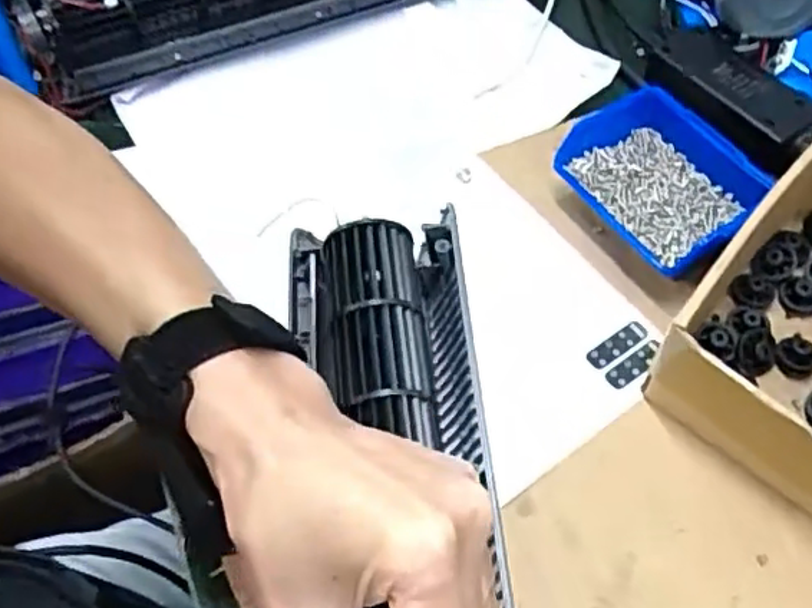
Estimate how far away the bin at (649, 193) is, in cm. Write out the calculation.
Opposite edges: (578, 119), (725, 245)
True size ~ 11.4 cm
Size in the image = sqrt((725 - 578)**2 + (245 - 119)**2) = 194 px
Focal length ~ 800 px
Distance from the camera = focal length * true size / size in the image = 800 * 11.4 / 194 = 47.0 cm
